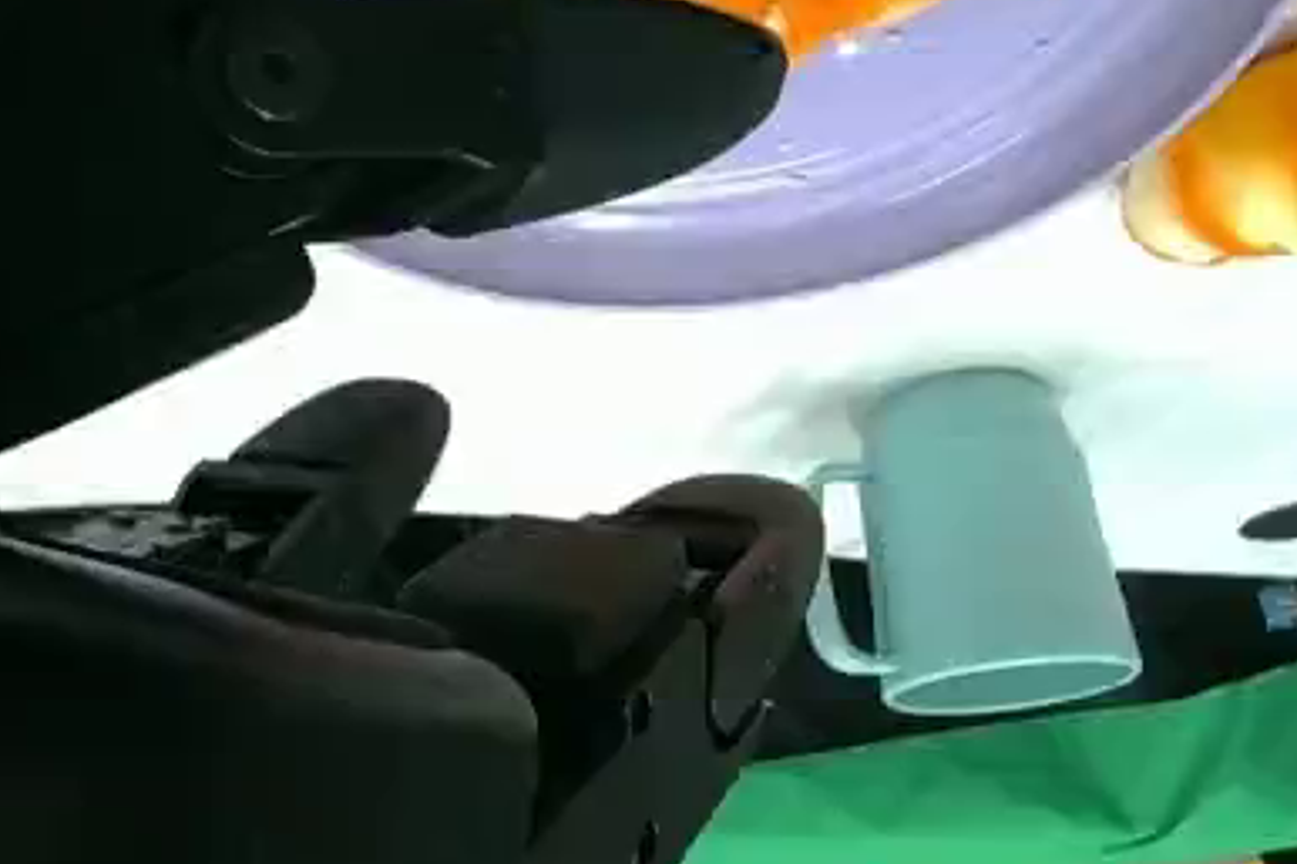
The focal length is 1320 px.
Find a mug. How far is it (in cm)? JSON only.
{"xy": [1002, 613], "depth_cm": 38.9}
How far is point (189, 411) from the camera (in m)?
0.42
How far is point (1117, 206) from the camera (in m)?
0.33
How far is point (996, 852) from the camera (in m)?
0.94
